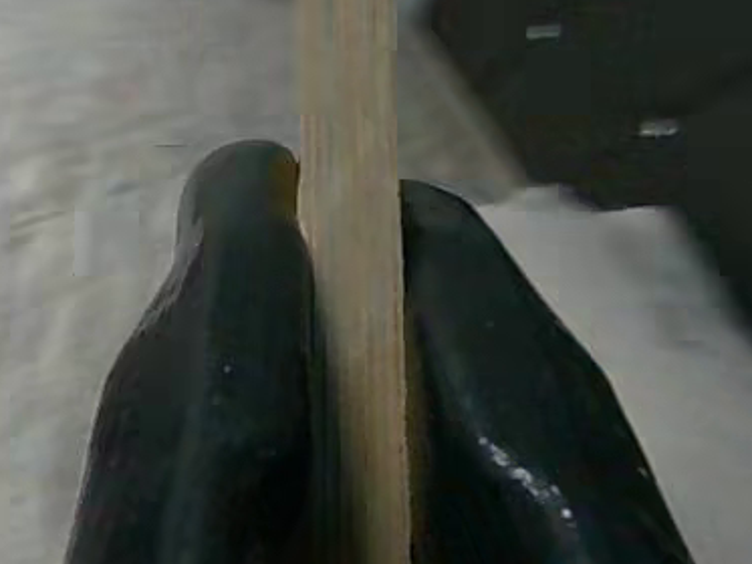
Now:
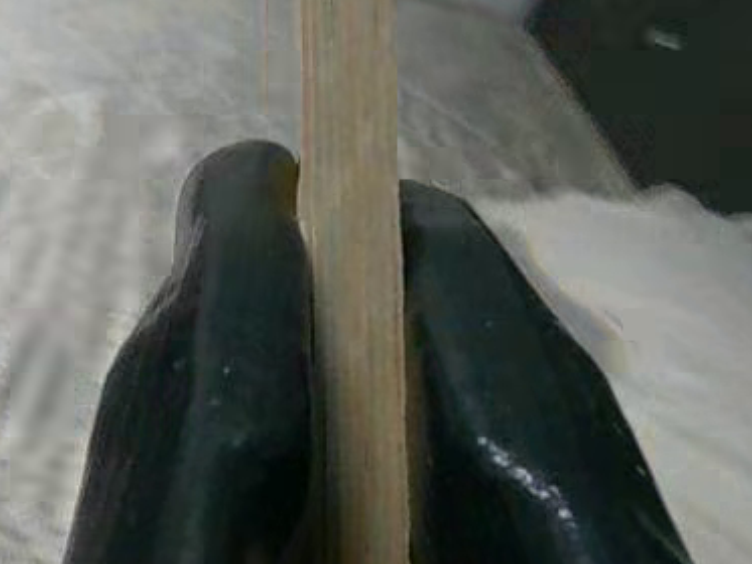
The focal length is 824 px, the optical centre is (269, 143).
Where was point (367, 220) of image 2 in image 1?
moved
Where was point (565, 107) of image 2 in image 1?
[456, 104]
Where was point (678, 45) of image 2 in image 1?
[558, 36]
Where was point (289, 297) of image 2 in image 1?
on the gripper
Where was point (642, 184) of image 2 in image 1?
[529, 177]
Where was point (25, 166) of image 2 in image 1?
out of view
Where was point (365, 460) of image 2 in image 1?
moved
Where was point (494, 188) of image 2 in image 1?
hidden
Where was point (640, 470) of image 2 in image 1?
on the gripper
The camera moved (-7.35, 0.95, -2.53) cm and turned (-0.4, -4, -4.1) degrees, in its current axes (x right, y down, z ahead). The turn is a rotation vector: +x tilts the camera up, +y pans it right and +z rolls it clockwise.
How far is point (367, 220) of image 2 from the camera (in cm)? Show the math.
In image 1: it moved, so can't triangulate
Depth ~ 7.0 cm
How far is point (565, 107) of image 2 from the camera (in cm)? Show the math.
In image 1: (456, 104)
Lens distortion: small
With the camera's turn undone = (456, 104) rotated by (0.4, 4, 4.1) degrees = (520, 113)
Disparity in x = 520 - 565 = -45 px
Pixels from centre = 520 - 269 = 251 px
Depth = (focal length * move right - pixels from centre * move ahead) / disparity = (824 * (-7.35) - 251 * (-2.53)) / (-45) = (-6056.4 - (-635.03)) / (-45) = -5421.37 / (-45) = 120.5 cm
